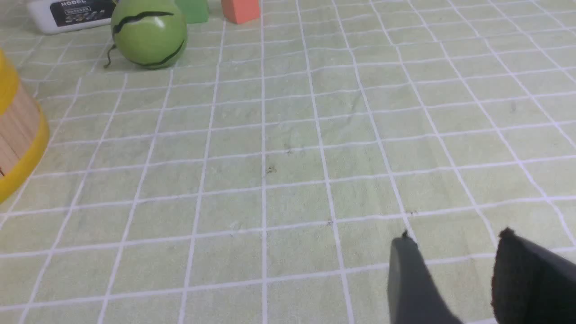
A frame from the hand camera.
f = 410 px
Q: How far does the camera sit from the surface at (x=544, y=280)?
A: I'd say 9.4 cm.
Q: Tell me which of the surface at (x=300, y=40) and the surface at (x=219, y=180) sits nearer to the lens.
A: The surface at (x=219, y=180), it seems.
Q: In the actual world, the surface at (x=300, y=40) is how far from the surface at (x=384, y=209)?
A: They're about 27.4 cm apart.
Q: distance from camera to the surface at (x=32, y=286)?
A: I'd estimate 25.6 cm.
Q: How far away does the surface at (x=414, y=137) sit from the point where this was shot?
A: The depth is 33.8 cm.
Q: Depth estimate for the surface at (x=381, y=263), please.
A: It's 25.2 cm away.
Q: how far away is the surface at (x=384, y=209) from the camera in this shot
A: About 28.4 cm.
